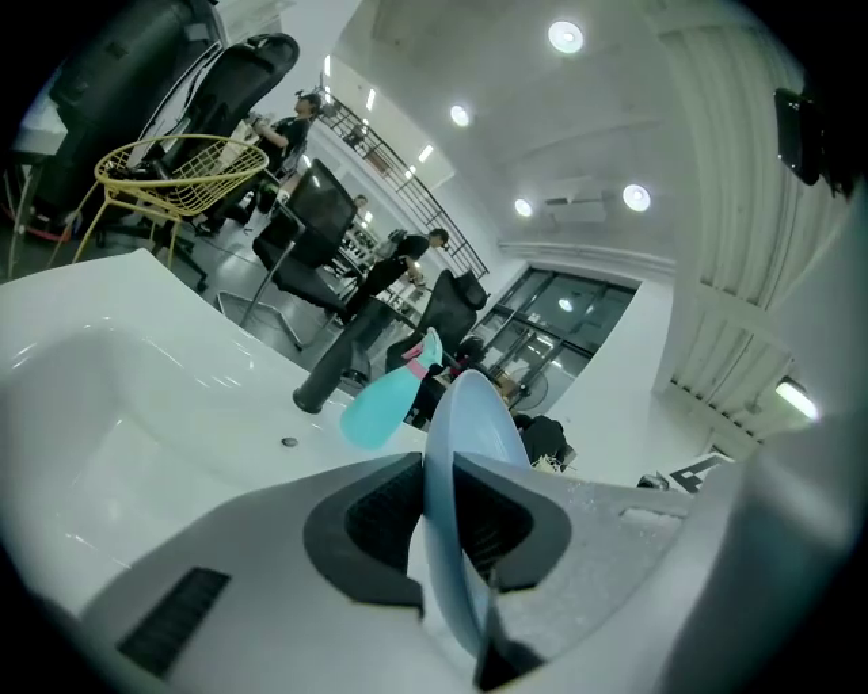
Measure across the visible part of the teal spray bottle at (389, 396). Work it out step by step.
Actual span: about 19.9 cm
Endpoints: (351, 442), (440, 339)
Apparent span = sqrt((440 - 351)^2 + (442 - 339)^2) = 136 px
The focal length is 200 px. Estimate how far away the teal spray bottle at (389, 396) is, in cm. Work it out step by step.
Distance from the camera = focal length * actual span / apparent span = 200 * 19.9 / 136 = 29.3 cm
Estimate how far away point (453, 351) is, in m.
1.365
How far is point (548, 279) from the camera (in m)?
4.740
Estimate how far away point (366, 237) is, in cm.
465.1
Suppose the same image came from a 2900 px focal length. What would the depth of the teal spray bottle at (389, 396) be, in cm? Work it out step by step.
Distance from the camera = focal length * actual span / apparent span = 2900 * 19.9 / 136 = 424.3 cm
